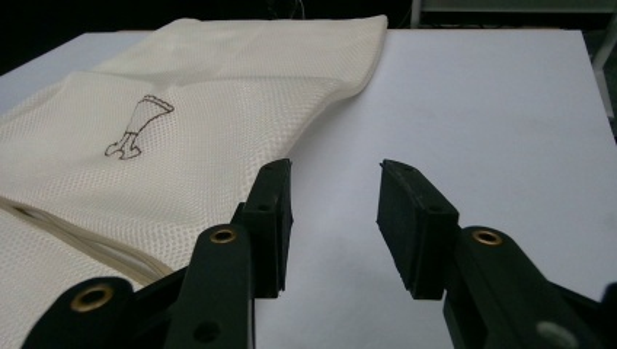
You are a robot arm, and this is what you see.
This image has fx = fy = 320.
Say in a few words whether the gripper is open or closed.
Open, with nothing between its jaws
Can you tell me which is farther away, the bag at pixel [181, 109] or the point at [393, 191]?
The bag at pixel [181, 109].
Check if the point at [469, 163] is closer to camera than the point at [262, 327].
No.
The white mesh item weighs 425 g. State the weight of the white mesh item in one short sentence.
The white mesh item weighs 425 g.
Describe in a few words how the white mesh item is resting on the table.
Lying loosely, with soft folds
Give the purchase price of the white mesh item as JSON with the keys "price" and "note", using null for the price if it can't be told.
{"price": null, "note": "The price can't be told from the photo."}
